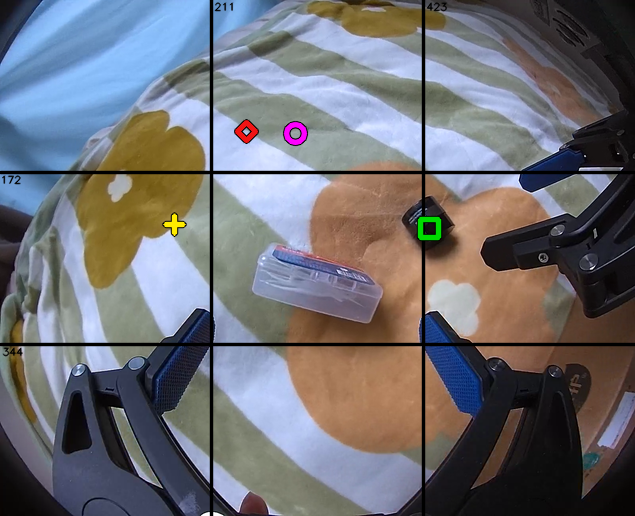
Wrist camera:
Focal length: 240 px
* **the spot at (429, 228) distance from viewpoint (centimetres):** 17.2
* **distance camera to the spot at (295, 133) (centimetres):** 24.6
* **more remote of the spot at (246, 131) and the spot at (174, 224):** spot at (246, 131)
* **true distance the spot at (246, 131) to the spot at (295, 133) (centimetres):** 6.4
